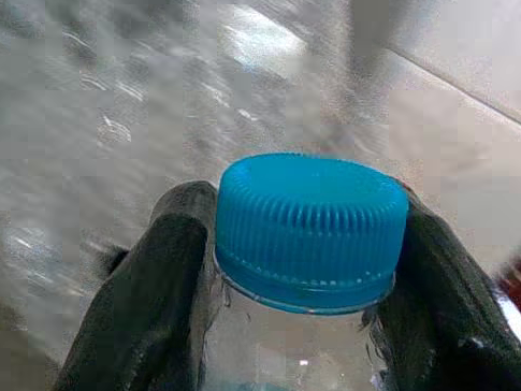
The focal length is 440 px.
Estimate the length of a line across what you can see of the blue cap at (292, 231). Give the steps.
Physical span ≈ 2.9 cm
Edges: (216, 221), (400, 247)
Span in the image = √((400 - 216)² + (247 - 221)²) = 186 px
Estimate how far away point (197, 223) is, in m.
0.073
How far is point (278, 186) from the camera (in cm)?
6.8
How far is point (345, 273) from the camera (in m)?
0.063
